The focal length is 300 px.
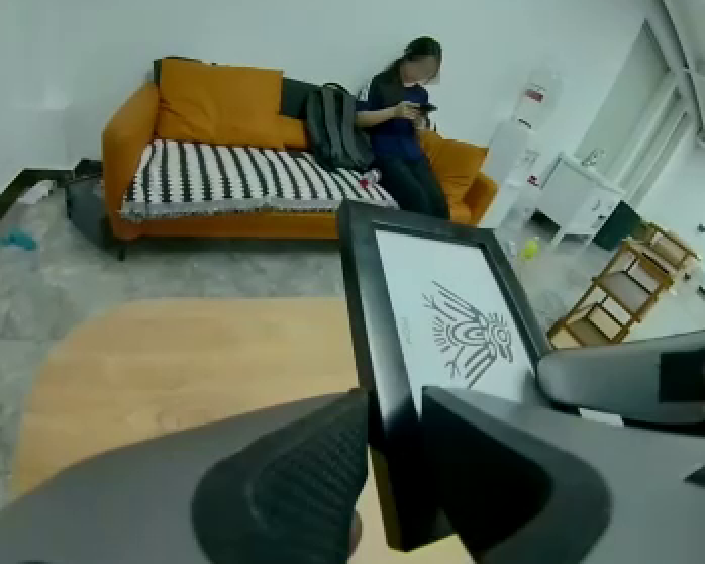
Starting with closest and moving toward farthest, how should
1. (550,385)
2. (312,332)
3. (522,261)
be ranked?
(550,385), (312,332), (522,261)

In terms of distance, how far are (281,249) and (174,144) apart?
2.049ft

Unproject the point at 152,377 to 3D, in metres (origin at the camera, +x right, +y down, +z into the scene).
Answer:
(-0.287, 0.141, 0.405)

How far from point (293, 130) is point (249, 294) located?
0.758 m

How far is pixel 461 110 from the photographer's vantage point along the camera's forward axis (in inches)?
66.82

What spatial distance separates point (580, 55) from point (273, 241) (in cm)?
271.7

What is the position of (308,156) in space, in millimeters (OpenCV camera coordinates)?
(-207, -553, 1285)

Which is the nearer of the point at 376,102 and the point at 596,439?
the point at 596,439

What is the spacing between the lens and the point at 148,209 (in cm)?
86.5

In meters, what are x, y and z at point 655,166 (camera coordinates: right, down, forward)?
(4.922, -1.737, 3.330)

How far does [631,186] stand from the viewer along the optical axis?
3.413 m

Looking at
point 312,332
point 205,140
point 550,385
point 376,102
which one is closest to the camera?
point 550,385

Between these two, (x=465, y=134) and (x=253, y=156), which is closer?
(x=253, y=156)

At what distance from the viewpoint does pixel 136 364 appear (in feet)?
1.336

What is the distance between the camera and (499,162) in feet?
6.255

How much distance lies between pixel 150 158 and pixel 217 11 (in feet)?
2.427

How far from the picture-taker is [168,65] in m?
0.985

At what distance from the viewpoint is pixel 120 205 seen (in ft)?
2.736

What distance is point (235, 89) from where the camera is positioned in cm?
110.0

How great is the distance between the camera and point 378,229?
5.80 inches

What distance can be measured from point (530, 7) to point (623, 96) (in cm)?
206.6

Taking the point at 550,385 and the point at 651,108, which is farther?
the point at 651,108

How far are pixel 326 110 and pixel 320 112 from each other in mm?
31
